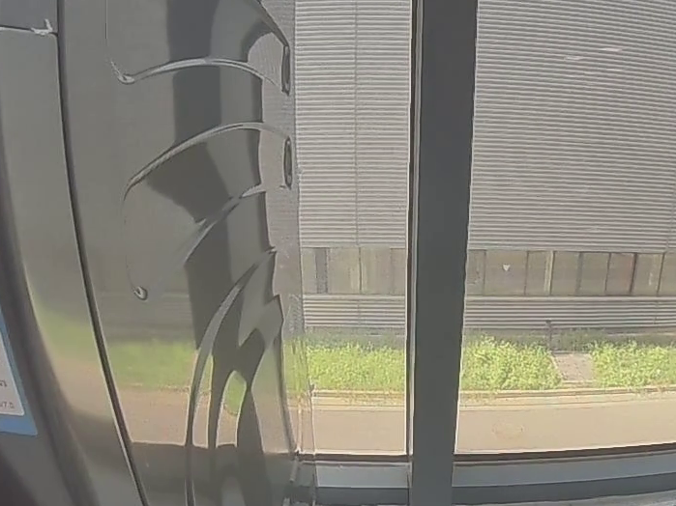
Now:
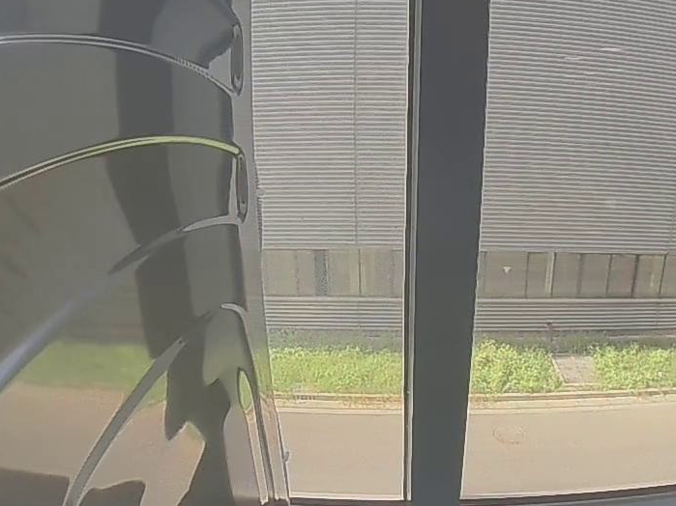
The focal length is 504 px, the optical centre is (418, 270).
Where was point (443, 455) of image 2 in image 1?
[439, 418]
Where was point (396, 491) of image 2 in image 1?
[398, 448]
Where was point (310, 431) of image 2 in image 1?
[324, 387]
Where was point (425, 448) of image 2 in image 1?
[426, 397]
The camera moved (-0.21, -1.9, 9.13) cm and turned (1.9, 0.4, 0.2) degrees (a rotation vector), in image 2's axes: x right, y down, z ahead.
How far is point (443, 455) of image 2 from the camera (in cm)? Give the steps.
In image 1: (439, 418)
Lens distortion: too large to triangulate
Estimated depth: about 62.5 cm
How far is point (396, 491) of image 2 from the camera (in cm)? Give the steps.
In image 1: (398, 448)
Lens distortion: too large to triangulate
Estimated depth: about 79.8 cm
